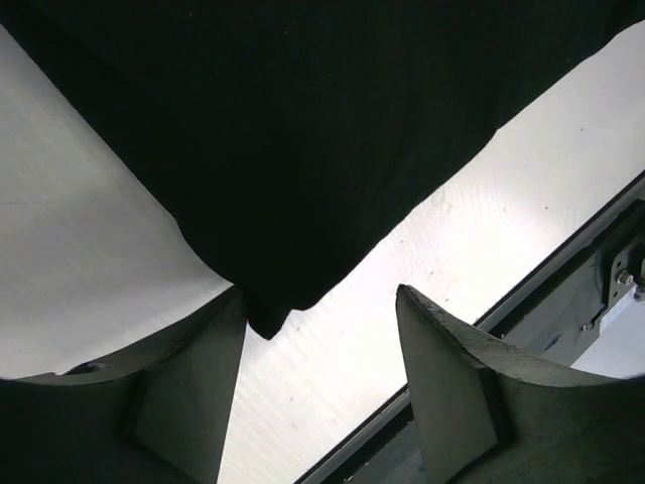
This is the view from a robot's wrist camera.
### How far is the point at (42,267) from me, looking through this camera?
Estimated at 12.0 centimeters.

### Can you tell if the point at (54,341) is more than 7 centimeters away from the camera?
Yes.

### Kindly provide the distance between the point at (576,327) and the point at (520,57).
About 28.2 centimeters apart.

